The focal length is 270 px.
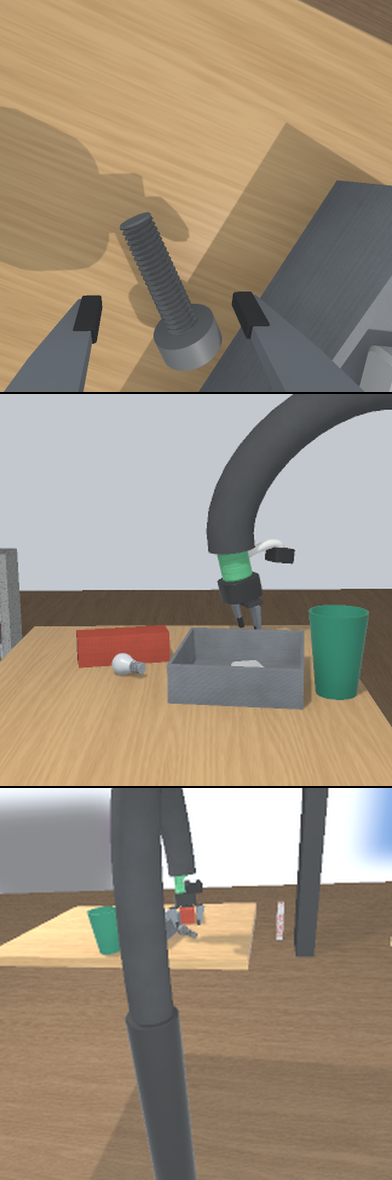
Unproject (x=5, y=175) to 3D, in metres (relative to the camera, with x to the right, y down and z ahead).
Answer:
(-0.092, -0.010, 0.117)

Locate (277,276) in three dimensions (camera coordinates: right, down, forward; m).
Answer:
(0.041, 0.042, 0.151)

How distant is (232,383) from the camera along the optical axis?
0.447 ft

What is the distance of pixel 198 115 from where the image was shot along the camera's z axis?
0.134 meters

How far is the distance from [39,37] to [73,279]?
0.118 meters

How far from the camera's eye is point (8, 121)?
0.115m

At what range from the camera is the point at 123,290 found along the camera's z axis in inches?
5.40

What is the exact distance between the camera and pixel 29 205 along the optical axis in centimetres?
12.1

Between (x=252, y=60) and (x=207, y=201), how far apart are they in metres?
0.071

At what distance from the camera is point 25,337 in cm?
12.9

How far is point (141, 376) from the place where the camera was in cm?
14.6

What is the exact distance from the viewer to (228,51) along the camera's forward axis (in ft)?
0.437

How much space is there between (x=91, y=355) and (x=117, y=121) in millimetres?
124

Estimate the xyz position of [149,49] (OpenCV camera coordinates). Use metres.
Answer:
(-0.022, -0.069, 0.125)

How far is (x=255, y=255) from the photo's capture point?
0.150 metres
